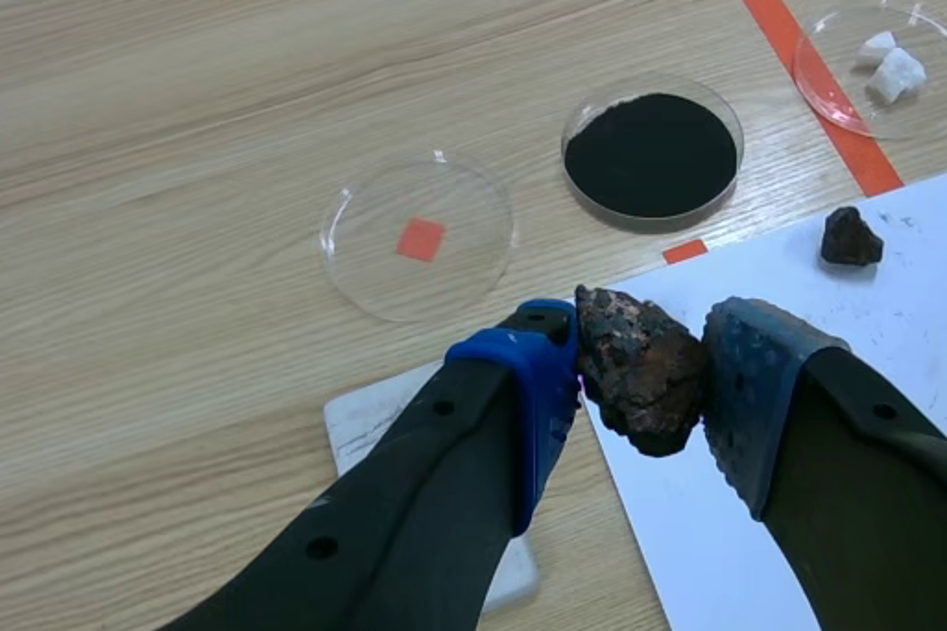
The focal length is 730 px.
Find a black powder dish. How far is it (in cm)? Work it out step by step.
Location: (654, 152)
Opposite edges: (563, 154), (741, 154)
Size in pixels = 741 - 563 = 178 px
True size ≈ 8.7 cm
Depth = focal length × true size / size in pixels = 730 × 8.7 / 178 = 35.7 cm
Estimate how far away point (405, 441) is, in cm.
9.7
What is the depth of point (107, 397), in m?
0.323
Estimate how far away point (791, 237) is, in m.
0.337
